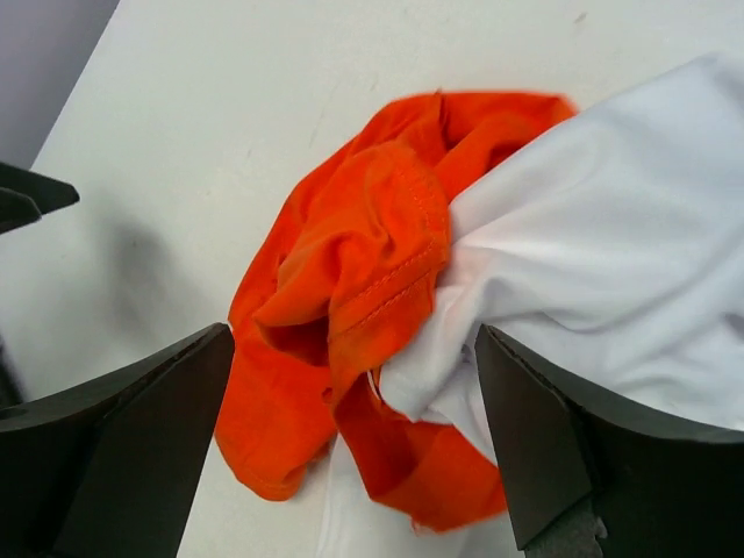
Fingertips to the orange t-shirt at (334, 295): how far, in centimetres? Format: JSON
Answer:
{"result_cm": 3.7}
